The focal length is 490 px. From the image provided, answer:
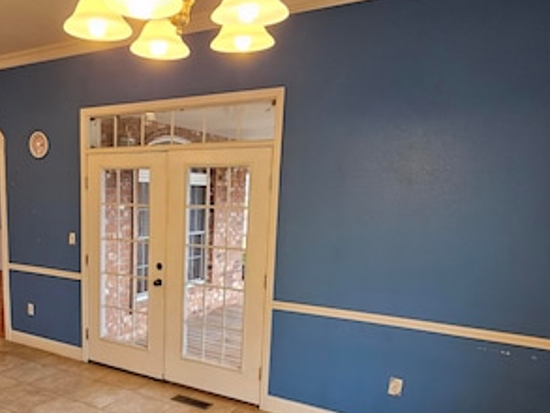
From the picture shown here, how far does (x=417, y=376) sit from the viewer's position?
3.10 metres

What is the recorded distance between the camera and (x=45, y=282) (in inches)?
170

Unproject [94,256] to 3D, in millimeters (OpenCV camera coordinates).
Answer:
(-1575, 432, 4045)

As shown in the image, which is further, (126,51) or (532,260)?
(126,51)

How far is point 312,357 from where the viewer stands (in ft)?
11.0

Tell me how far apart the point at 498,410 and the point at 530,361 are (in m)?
0.33

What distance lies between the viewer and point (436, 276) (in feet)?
10.1

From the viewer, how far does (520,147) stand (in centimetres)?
296

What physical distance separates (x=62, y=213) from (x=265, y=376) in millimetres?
2304

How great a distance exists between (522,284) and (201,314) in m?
2.06

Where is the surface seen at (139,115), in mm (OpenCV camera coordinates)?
(-1106, -709, 3932)

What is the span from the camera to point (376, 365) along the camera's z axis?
319 cm

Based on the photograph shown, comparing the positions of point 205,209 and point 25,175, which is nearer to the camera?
point 205,209

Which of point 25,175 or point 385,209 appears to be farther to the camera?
point 25,175

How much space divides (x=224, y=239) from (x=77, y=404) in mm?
1616

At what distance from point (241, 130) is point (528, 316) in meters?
2.05

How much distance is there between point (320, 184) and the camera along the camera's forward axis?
3335mm

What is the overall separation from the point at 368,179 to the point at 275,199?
1.95 ft

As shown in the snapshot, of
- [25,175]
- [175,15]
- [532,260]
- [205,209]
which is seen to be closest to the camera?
[175,15]

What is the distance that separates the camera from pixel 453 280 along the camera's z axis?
305 cm

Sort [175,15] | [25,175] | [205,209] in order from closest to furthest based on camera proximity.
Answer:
1. [175,15]
2. [205,209]
3. [25,175]

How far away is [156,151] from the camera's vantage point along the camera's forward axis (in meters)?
3.81

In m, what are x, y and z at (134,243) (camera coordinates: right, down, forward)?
(-1.18, 0.31, 3.94)
